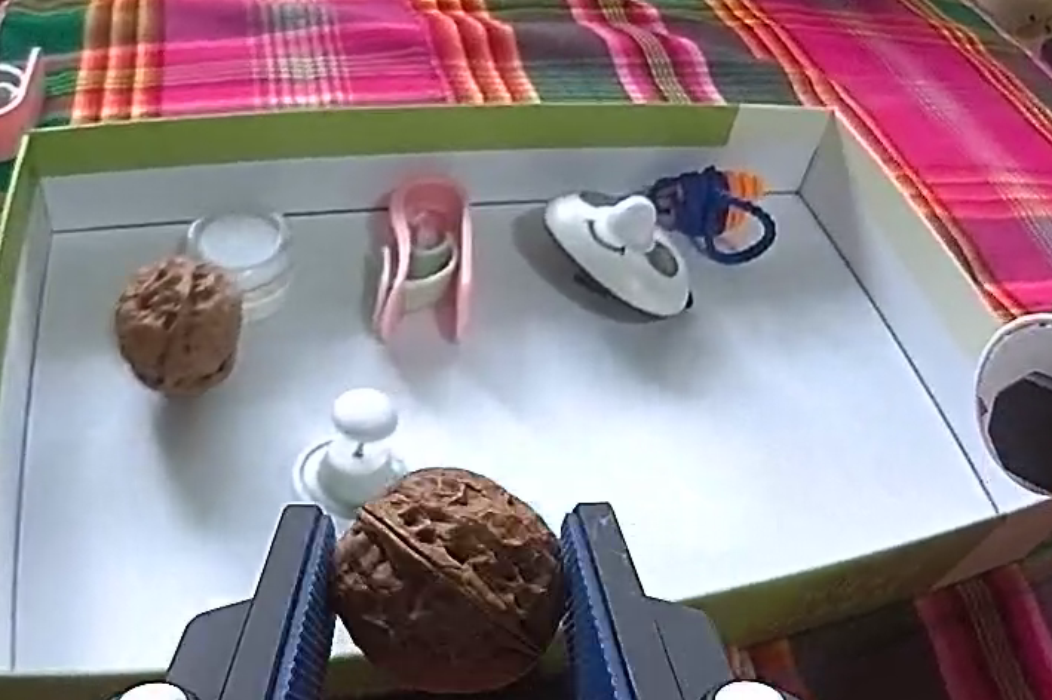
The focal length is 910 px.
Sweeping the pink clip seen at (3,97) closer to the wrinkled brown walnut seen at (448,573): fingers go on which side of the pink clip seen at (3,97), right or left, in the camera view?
left
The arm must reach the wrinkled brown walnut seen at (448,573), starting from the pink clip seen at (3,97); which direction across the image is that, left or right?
right
